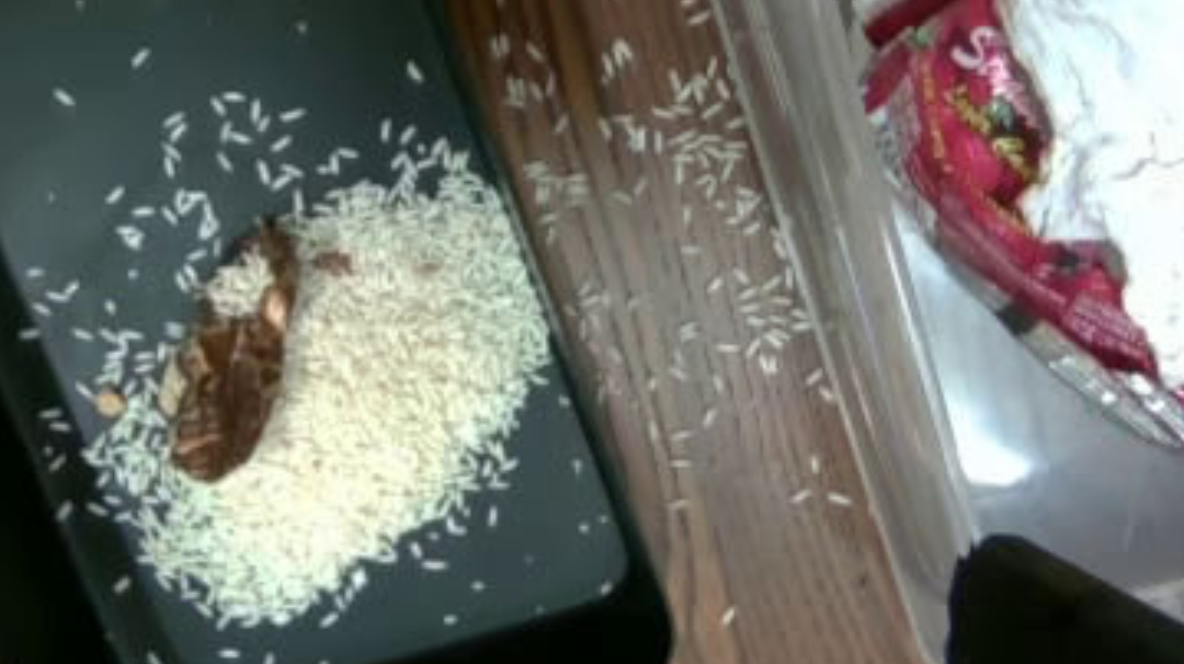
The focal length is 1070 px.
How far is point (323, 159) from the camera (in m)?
0.306
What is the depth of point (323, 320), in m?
0.309
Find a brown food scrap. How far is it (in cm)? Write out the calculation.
Position in the image: (235, 343)
Edge pixels: (188, 344), (282, 360)
Size in the image = √((282 - 188)² + (360 - 344)²) = 95 px
Real size ≈ 2.7 cm
Depth = focal length · real size / size in the image = 1070 · 2.7 / 95 = 30.4 cm
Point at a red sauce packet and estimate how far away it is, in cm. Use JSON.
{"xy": [952, 103], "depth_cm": 26.2}
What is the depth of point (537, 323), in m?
0.307
